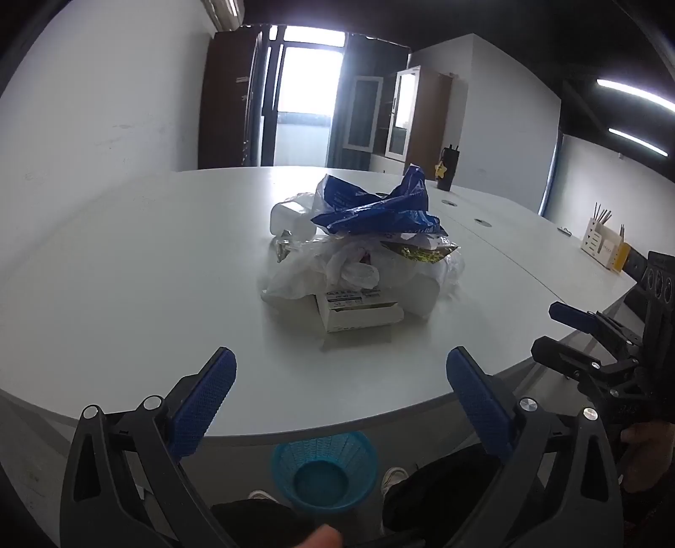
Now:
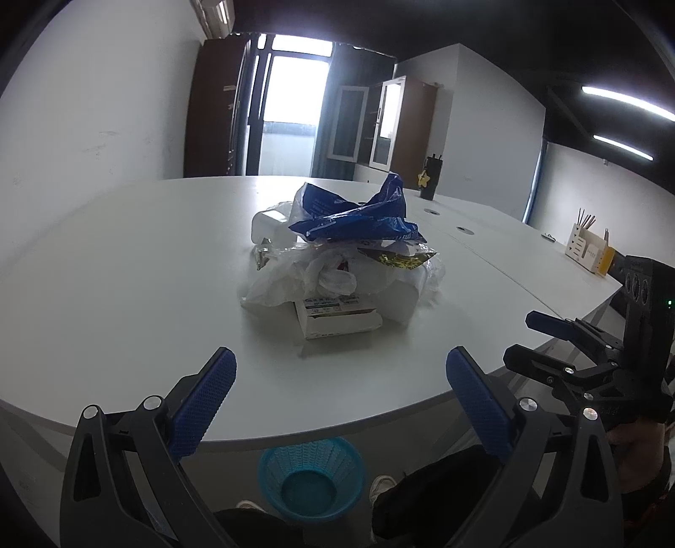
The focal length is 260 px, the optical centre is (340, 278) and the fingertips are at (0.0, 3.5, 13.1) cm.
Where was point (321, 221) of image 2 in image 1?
[344, 214]
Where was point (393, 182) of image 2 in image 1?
[415, 175]
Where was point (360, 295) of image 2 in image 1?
[381, 288]
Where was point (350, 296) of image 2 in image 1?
[372, 289]
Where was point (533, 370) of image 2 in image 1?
[560, 363]
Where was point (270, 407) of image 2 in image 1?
[291, 401]
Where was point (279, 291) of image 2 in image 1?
[300, 284]
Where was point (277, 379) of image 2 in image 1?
[298, 372]
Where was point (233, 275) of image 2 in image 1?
[252, 267]
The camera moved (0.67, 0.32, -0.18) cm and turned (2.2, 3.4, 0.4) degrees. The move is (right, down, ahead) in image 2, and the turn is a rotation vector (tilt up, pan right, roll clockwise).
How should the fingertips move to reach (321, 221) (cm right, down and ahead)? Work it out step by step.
Same point in image 1: (344, 214)
Lens distortion: small
Without the rotation = (344, 214) rotated by (-2.2, -3.4, -0.4) degrees = (328, 224)
Shift in x = 328 − 321 = 7 px, too small to triangulate
Estimated depth ≈ 24.6 cm
Right of the camera = (x − centre x) × depth ÷ focal length = (321 − 340) × 24.6 ÷ 260 = -1.8 cm
Down from the camera = (y − centre y) × depth ÷ focal length = (221 − 278) × 24.6 ÷ 260 = -5.4 cm
From the fingertips = (right, down, depth) − fingertips = (-1.8, -5.4, 24.6) − (0.0, 3.5, 13.1) = (-1.8, -8.9, 11.5) cm
Between the fingers? no
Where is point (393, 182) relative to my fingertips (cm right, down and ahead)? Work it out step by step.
Same point in image 1: (415, 175)
Lens distortion: small
Without the rotation = (415, 175) rotated by (-2.2, -3.4, -0.4) degrees = (397, 187)
Shift in y = 187 − 182 = 5 px, too small to triangulate
Estimated depth ≈ 27.8 cm
Right of the camera ≈ 6.0 cm
Down from the camera ≈ -10.9 cm
From the fingertips = (right, down, depth) − fingertips = (6.0, -10.9, 27.8) − (0.0, 3.5, 13.1) = (6.0, -14.4, 14.7) cm
Between the fingers? no
